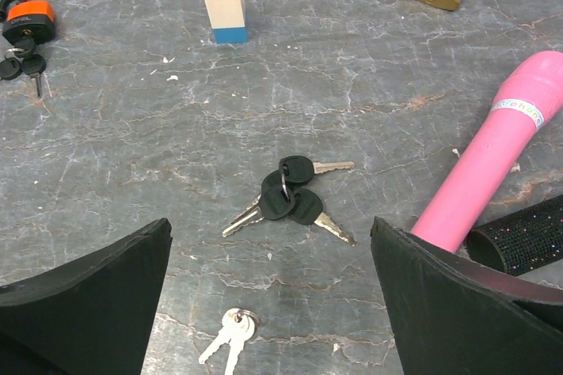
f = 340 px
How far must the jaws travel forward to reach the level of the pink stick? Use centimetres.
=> approximately 14 centimeters
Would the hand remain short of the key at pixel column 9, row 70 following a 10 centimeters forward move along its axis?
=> yep
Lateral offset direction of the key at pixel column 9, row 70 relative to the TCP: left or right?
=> left
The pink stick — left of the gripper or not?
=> nope
